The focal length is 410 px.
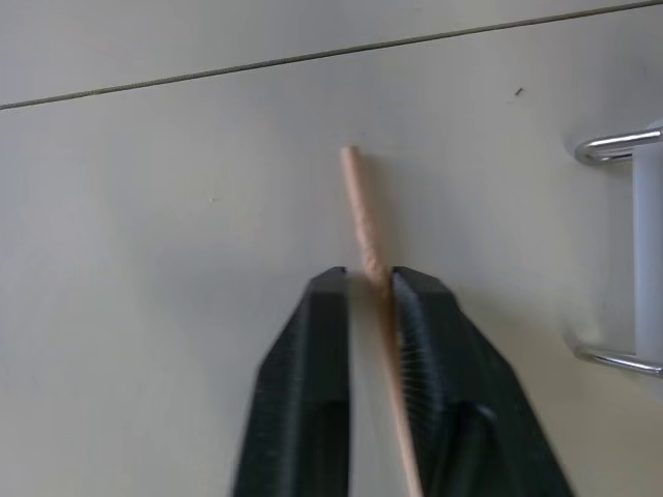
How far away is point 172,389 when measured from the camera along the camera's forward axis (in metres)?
0.104

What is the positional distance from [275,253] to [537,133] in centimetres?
8.2

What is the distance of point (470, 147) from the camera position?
0.381 feet

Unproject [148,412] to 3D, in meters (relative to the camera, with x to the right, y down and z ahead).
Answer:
(-0.047, 0.042, 0.104)

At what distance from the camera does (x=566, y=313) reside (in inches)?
4.31

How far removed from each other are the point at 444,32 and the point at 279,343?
105 mm

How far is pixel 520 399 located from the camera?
6.5 cm

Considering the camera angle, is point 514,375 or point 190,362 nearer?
point 514,375

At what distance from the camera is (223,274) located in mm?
109

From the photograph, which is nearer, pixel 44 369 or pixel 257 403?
pixel 257 403

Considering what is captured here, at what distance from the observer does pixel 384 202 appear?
0.365 feet

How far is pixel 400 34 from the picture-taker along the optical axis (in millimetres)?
121

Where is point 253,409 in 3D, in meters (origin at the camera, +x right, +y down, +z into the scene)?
(-0.012, 0.025, 0.062)

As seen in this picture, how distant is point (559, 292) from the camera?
4.34 inches

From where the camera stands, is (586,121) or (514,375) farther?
(586,121)

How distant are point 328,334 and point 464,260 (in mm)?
55

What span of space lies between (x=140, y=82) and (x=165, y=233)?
0.046 metres
